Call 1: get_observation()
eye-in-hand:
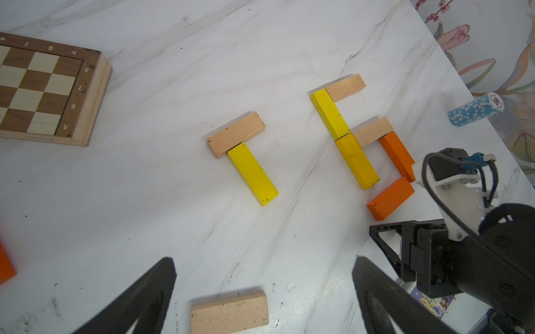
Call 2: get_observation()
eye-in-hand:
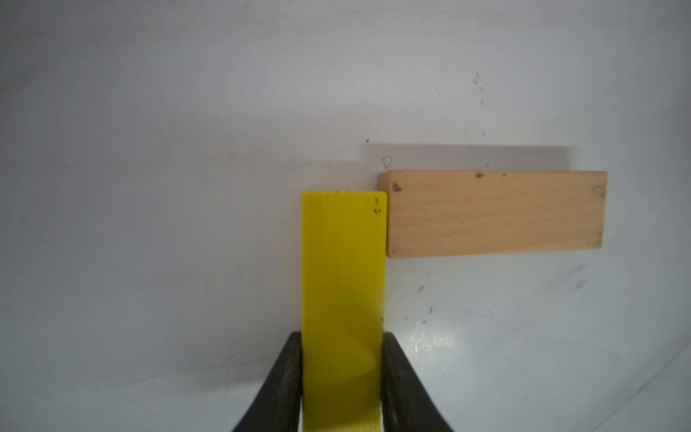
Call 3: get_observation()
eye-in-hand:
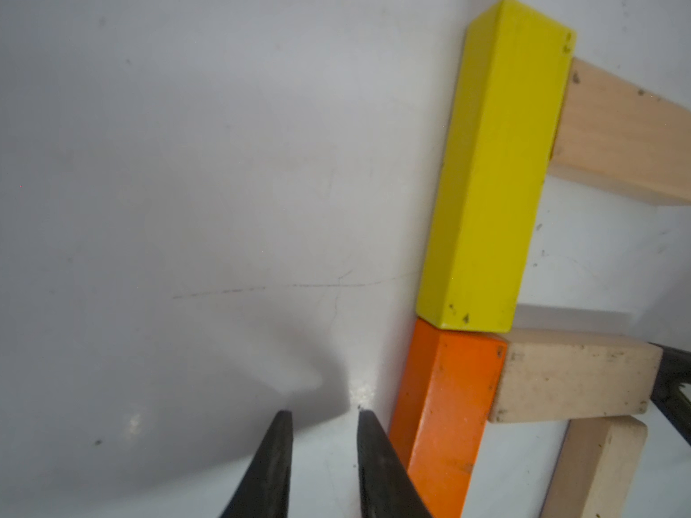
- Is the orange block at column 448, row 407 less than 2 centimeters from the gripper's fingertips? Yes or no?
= no
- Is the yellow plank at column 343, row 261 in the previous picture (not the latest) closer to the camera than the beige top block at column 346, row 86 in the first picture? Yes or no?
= yes
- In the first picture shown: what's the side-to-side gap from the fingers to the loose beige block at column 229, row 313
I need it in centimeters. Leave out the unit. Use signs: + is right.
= -4.1
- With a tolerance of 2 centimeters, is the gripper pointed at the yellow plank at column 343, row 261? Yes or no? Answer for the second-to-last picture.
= no
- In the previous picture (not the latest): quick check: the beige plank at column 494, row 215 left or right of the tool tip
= right
